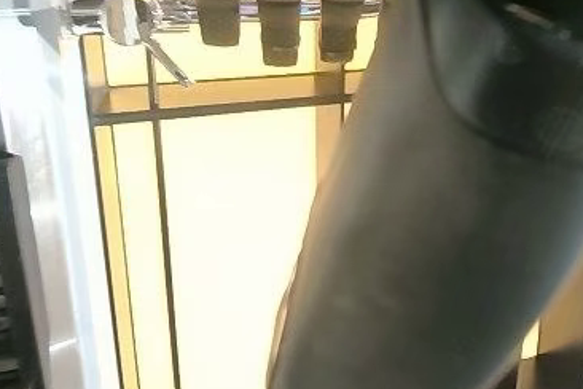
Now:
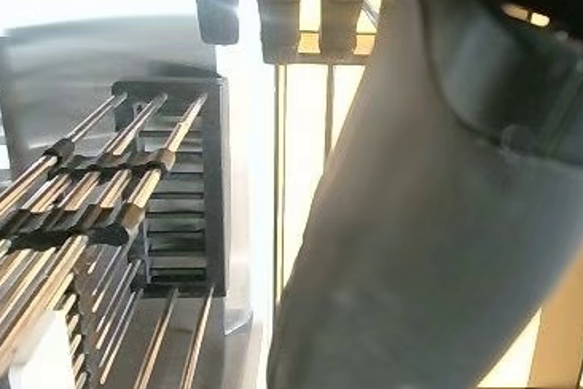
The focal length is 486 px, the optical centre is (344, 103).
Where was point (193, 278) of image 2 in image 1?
[5, 383]
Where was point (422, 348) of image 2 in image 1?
on the gripper
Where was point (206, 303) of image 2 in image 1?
out of view
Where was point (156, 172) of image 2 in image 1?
out of view
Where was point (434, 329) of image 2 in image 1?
on the gripper
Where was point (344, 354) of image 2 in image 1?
on the gripper
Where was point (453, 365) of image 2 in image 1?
on the gripper
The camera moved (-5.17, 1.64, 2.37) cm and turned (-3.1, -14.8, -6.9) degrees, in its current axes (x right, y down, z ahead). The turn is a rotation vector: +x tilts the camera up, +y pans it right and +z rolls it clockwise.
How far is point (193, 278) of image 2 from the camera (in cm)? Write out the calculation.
Match in image 1: (5, 383)
Lens distortion: small
With the camera's turn undone = (5, 383) rotated by (3.1, 14.8, 6.9) degrees = (148, 286)
Disparity in x = 148 - 193 = -45 px
Pixels from centre = 148 - 344 = -196 px
Depth = (focal length * move right - pixels from centre * move ahead) / disparity = (486 * (-5.17) - (-196) * 2.37) / (-45) = (-2512.62 - (-464.52)) / (-45) = -2048.1 / (-45) = 45.5 cm
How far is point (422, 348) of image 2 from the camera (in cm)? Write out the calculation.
Match in image 1: it moves with the camera, so can't triangulate
Depth by eye ≈ 7.0 cm
